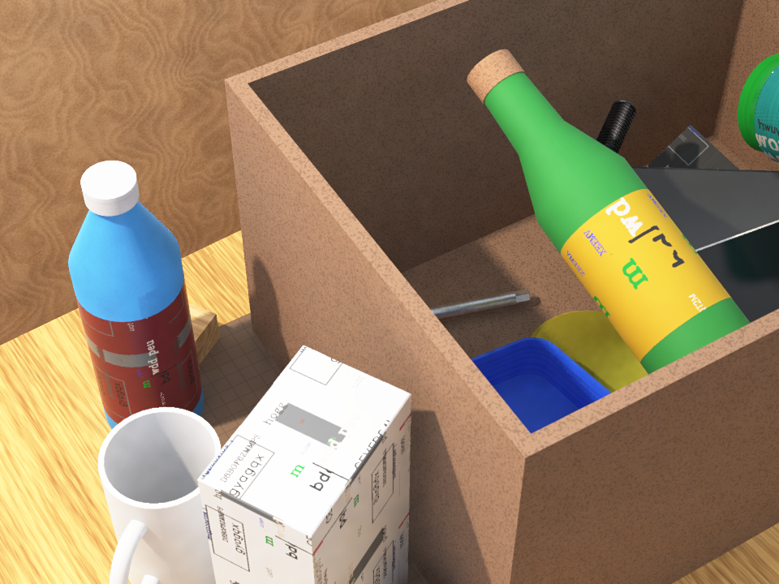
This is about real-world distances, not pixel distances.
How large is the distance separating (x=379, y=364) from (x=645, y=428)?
15.4cm

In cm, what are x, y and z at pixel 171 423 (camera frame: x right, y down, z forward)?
(-12.3, 7.4, 80.9)

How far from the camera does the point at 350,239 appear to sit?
0.73 m

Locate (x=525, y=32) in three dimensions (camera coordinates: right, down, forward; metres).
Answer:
(0.085, -0.164, 0.902)

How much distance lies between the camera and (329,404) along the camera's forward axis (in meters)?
0.70

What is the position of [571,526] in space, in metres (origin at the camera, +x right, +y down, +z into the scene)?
(0.091, 0.117, 0.714)

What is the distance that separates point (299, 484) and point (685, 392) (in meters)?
0.19

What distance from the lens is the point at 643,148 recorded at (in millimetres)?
1059

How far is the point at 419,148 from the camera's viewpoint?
0.92 meters

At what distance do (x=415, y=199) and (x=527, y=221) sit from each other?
0.12 metres

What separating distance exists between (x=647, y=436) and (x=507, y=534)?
83mm

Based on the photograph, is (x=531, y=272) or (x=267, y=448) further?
(x=531, y=272)

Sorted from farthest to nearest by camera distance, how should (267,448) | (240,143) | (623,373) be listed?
(623,373) > (240,143) > (267,448)

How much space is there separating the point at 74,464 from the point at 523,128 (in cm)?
35.2

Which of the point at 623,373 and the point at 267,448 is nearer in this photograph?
the point at 267,448

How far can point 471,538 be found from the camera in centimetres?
74.4

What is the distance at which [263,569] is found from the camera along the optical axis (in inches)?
27.64

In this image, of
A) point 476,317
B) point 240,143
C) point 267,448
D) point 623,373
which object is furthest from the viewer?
point 476,317

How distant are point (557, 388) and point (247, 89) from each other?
0.869 ft

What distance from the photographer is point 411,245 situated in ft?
3.24

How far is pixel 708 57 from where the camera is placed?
1026 millimetres

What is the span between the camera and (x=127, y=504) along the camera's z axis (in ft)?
2.50
